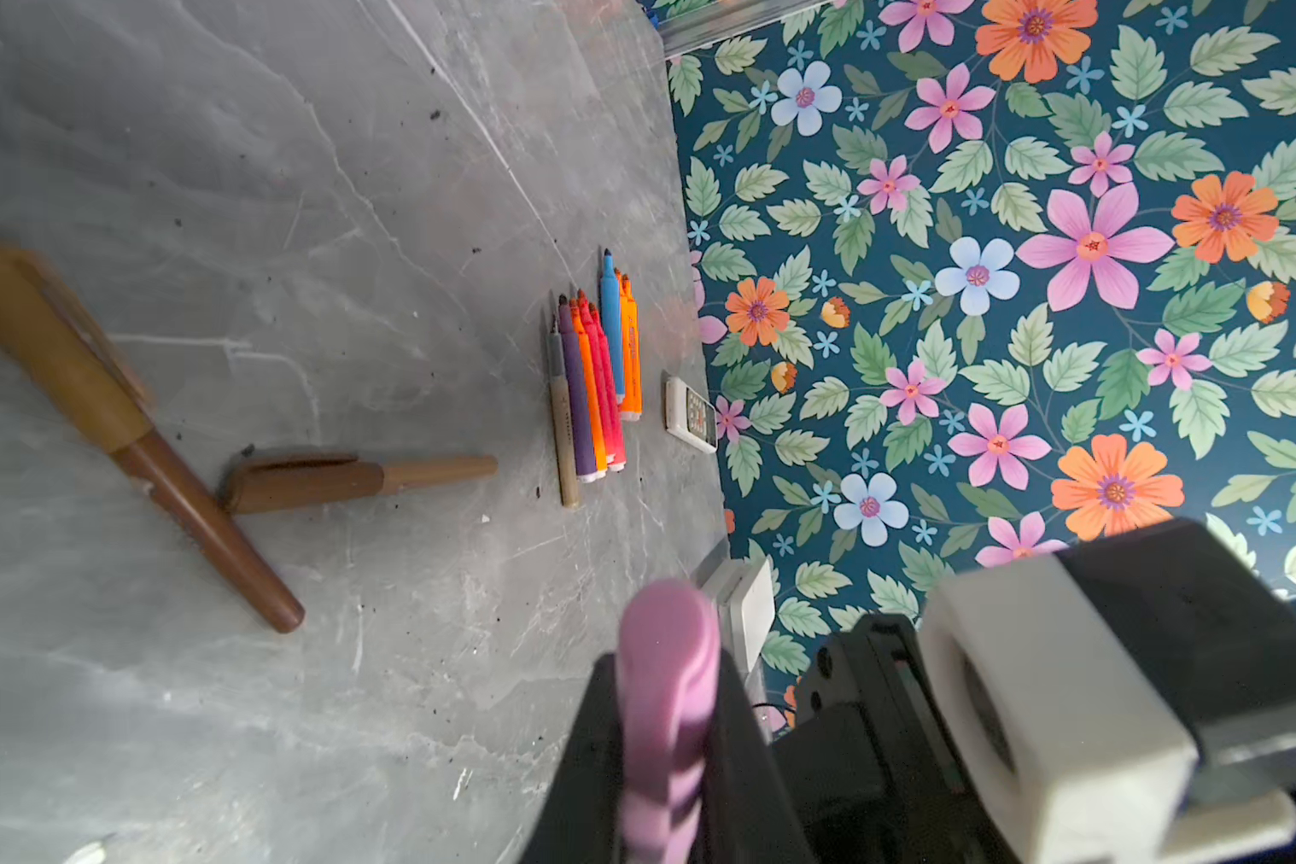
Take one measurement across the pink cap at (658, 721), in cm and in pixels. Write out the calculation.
Actual span ~ 1.1 cm
Edges: (621, 721), (709, 721)
Apparent span = 709 - 621 = 88 px
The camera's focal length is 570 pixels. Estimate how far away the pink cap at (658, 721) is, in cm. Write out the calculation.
Depth = focal length * actual span / apparent span = 570 * 1.1 / 88 = 7.1 cm
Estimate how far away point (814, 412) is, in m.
0.76
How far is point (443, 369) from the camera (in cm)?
29.6
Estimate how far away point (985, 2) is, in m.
0.68
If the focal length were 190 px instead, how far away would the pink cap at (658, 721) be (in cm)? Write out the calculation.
Depth = focal length * actual span / apparent span = 190 * 1.1 / 88 = 2.4 cm
